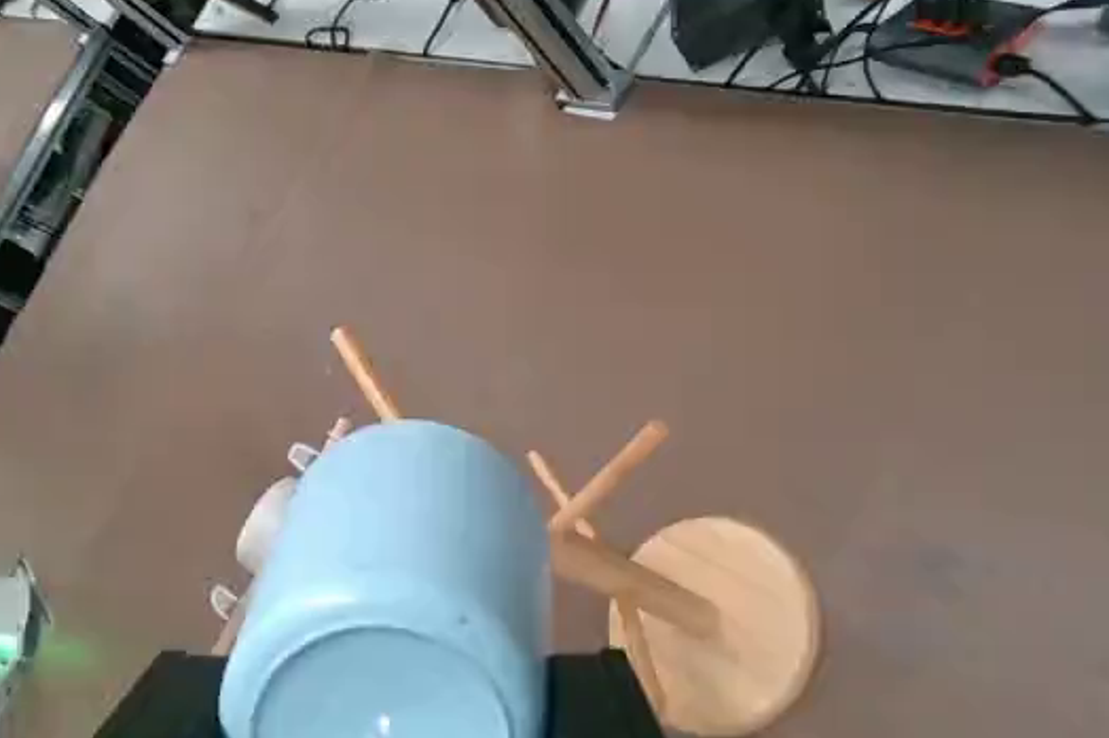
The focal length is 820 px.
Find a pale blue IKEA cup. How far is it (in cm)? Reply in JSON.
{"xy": [382, 698], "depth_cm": 11.8}
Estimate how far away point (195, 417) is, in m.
1.132
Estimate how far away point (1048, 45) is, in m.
0.576
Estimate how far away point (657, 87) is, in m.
0.805
